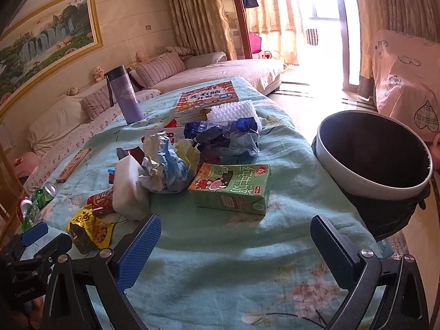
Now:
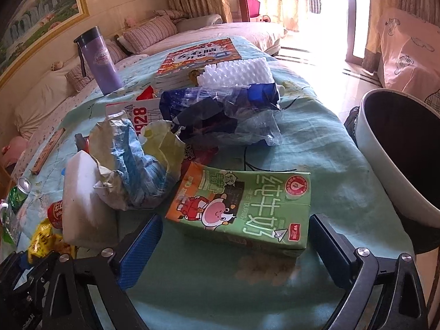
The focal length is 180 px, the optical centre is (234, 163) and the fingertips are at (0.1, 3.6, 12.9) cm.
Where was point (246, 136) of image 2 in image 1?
[237, 149]
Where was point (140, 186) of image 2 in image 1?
[173, 173]
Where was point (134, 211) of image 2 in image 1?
[163, 196]
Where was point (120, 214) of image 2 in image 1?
[152, 196]
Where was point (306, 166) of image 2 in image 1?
[274, 166]
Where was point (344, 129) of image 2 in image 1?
[305, 143]
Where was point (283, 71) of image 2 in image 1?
[269, 107]
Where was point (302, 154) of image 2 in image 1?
[273, 160]
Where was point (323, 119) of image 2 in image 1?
[290, 138]
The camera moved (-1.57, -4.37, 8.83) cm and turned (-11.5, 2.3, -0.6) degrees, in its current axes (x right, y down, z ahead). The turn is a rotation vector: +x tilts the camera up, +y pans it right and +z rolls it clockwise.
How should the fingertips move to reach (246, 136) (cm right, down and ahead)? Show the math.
Match in image 1: (237, 149)
Lens distortion: small
Corrected for the turn = (237, 149) rotated by (11.5, -2.3, 0.6) degrees = (230, 112)
Shift in y = 112 − 136 = -24 px
Pixels from centre = 112 − 163 = -51 px
Depth = (focal length × move down − pixels from centre × move ahead) / shift = (180 × (-4.37) − (-51) × 8.83) / (-24) = (-786.6 − (-450.33)) / (-24) = -336.27 / (-24) = 14.0 cm
Right of the camera = (x − centre x) × depth / focal length = (246 − 234) × 14.0 / 180 = 0.9 cm
Down from the camera = (y − centre y) × depth / focal length = (136 − 163) × 14.0 / 180 = -2.1 cm
Offset = (right, down, depth) − fingertips = (0.9, -2.1, 14.0) − (0.1, 3.6, 12.9) = (0.8, -5.7, 1.1) cm
Would the fingertips close on that exact spot? no
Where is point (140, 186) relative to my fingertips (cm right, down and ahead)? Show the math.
Match in image 1: (173, 173)
Lens distortion: large, but it has little effect on this depth
Corrected for the turn = (173, 173) rotated by (11.5, -2.3, 0.6) degrees = (164, 136)
Shift in y = 136 − 186 = -50 px
Pixels from centre = 136 − 163 = -27 px
Depth = (focal length × move down − pixels from centre × move ahead) / shift = (180 × (-4.37) − (-27) × 8.83) / (-50) = (-786.6 − (-238.41)) / (-50) = -548.19 / (-50) = 11.0 cm
Right of the camera ≈ -6.4 cm
Down from the camera ≈ 1.6 cm
Offset = (right, down, depth) − fingertips = (-6.4, 1.6, 11.0) − (0.1, 3.6, 12.9) = (-6.5, -2.0, -1.9) cm
Would the fingertips close on that exact spot? no
